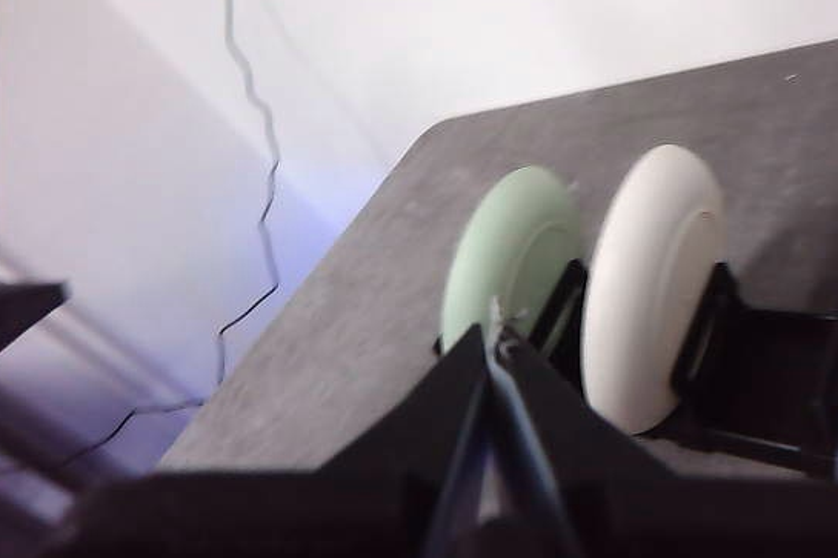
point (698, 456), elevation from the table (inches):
0.0
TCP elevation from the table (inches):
13.9
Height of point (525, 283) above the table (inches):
4.8
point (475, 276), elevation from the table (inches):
6.8
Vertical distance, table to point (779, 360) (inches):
0.0
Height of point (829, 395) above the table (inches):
1.8
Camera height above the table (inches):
17.2
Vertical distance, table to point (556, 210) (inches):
5.5
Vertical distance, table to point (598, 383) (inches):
5.3
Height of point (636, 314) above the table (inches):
6.2
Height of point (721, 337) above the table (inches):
1.2
